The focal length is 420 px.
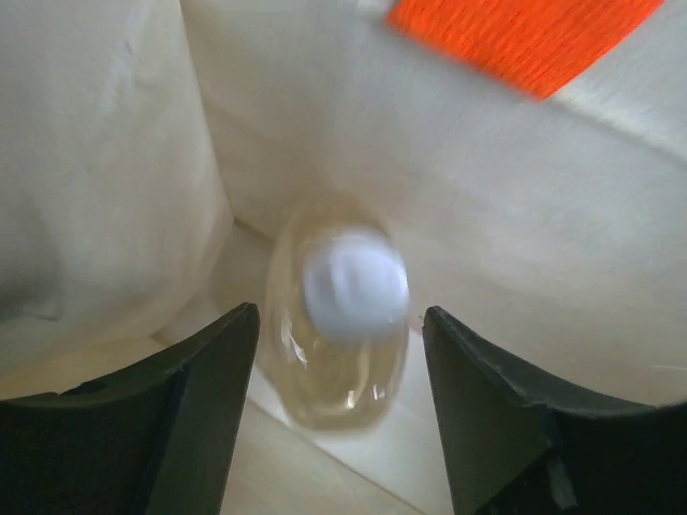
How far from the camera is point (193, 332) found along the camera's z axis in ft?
0.876

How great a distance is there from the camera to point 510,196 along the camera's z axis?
141 mm

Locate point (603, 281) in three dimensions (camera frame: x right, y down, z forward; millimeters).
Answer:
(101, 7, 162)

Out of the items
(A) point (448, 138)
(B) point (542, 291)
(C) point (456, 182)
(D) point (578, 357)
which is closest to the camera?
(A) point (448, 138)

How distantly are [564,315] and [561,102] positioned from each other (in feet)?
0.409

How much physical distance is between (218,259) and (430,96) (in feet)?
0.659

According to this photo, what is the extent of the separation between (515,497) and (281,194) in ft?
0.564

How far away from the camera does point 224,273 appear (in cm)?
27.6

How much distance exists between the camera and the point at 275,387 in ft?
0.842

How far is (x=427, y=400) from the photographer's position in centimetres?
30.1

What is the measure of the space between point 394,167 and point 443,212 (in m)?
0.031

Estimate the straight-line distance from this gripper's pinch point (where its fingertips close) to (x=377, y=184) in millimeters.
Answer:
54

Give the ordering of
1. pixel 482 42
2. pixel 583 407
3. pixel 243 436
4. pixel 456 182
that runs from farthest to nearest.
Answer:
pixel 243 436 > pixel 456 182 > pixel 482 42 > pixel 583 407

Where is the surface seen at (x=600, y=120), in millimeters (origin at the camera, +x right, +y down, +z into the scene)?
(64, -36, 103)

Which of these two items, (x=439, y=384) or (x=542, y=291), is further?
(x=542, y=291)

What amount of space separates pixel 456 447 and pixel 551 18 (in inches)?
3.91

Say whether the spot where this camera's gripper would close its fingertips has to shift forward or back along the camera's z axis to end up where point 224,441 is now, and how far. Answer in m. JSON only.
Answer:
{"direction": "back", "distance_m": 0.033}

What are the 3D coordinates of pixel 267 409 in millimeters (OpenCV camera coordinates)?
(-51, 95, 271)

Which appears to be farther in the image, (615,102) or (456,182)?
(456,182)

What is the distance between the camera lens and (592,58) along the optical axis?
8.7cm

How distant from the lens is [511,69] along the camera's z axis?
0.093 metres

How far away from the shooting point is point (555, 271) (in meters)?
0.170

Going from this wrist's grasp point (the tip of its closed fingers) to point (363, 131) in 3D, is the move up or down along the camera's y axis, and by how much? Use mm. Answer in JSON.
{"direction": "up", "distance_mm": 62}

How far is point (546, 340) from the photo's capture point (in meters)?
0.219

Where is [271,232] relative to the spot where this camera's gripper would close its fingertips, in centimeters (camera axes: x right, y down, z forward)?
(-4.5, -3.9, 12.1)

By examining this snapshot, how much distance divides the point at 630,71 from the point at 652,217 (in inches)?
2.27

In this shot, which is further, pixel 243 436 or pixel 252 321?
pixel 243 436
